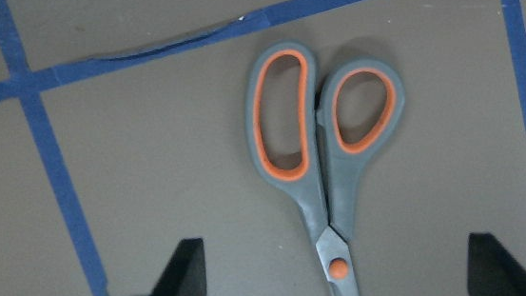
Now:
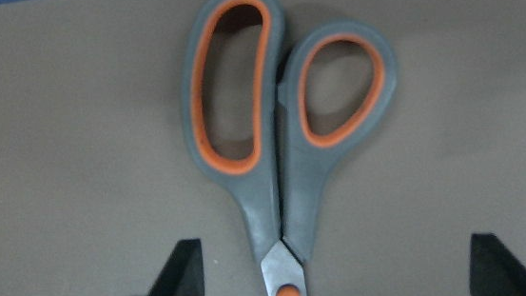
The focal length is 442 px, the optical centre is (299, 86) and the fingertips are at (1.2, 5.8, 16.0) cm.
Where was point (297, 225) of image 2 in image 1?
[340, 213]
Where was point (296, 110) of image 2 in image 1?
[332, 129]
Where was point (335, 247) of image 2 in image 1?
[370, 227]
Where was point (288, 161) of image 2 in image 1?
[329, 166]
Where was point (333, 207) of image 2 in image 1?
[366, 196]
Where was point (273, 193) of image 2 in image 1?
[320, 191]
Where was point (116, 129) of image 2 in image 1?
[197, 156]
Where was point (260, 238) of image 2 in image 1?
[313, 226]
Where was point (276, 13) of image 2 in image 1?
[310, 59]
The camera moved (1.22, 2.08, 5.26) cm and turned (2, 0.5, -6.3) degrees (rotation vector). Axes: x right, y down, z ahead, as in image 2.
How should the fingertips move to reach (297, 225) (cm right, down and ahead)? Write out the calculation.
In image 1: (340, 213)
Lens distortion: small
With the camera's turn undone = (340, 213) rotated by (-2, -0.5, 6.3) degrees = (321, 233)
Disparity in x = 321 - 297 = 24 px
Pixels from centre = 321 - 299 = 22 px
Depth = (focal length * move right - pixels from centre * move ahead) / disparity = (442 * 1.22 - 22 * 5.26) / 24 = (539.24 - 115.72) / 24 = 423.52 / 24 = 17.6 cm
Right of the camera = (x - centre x) * depth / focal length = (297 - 299) * 17.6 / 442 = -0.1 cm
Down from the camera = (y - centre y) * depth / focal length = (225 - 86) * 17.6 / 442 = 5.5 cm
From the fingertips = (right, down, depth) - fingertips = (-0.1, 5.5, 17.6) - (1.2, 5.8, 16.0) = (-1.3, -0.3, 1.6) cm
Would closing now pinch that exact spot? no
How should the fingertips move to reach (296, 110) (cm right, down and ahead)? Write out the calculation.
In image 1: (332, 129)
Lens distortion: small
With the camera's turn undone = (332, 129) rotated by (-2, -0.5, 6.3) degrees = (322, 148)
Disparity in y = 148 - 110 = 38 px
Pixels from centre = 148 - 86 = 62 px
Depth = (focal length * move down - pixels from centre * move ahead) / disparity = (442 * 2.08 - 62 * 5.26) / 38 = (919.36 - 326.12) / 38 = 593.24 / 38 = 15.6 cm
Right of the camera = (x - centre x) * depth / focal length = (296 - 299) * 15.6 / 442 = -0.1 cm
Down from the camera = (y - centre y) * depth / focal length = (110 - 86) * 15.6 / 442 = 0.8 cm
From the fingertips = (right, down, depth) - fingertips = (-0.1, 0.8, 15.6) - (1.2, 5.8, 16.0) = (-1.3, -5.0, -0.4) cm
Would closing now pinch that exact spot? no
